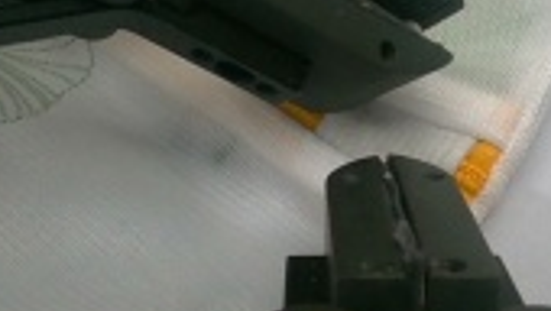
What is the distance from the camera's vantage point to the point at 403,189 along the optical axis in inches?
3.41

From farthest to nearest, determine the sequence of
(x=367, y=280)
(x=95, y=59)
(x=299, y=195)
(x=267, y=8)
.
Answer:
(x=95, y=59), (x=299, y=195), (x=267, y=8), (x=367, y=280)

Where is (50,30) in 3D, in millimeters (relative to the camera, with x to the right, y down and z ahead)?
(-26, -15, 86)

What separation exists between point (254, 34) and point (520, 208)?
0.158 feet

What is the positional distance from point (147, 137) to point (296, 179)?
3.4 cm

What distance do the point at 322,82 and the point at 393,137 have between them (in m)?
0.014

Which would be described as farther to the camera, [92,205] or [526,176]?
[92,205]

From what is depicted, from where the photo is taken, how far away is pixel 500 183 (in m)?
0.106

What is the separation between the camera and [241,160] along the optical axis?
12.5cm

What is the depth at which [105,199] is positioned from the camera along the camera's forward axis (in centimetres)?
13.0

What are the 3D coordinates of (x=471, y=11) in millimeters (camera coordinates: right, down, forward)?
(34, -25, 119)

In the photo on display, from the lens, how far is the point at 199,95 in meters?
0.129

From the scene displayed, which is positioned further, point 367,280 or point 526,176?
point 526,176

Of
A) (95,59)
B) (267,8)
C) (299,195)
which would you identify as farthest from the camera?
(95,59)

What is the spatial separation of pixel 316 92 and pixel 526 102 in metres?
0.034

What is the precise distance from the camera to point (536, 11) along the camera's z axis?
4.55 inches

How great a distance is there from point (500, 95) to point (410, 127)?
16mm

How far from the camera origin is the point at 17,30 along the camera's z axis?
8.4cm

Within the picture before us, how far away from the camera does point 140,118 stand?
13.2 centimetres

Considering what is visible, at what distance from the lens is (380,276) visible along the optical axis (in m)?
0.068

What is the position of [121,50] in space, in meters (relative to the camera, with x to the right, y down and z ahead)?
(-0.028, -0.020, 0.135)
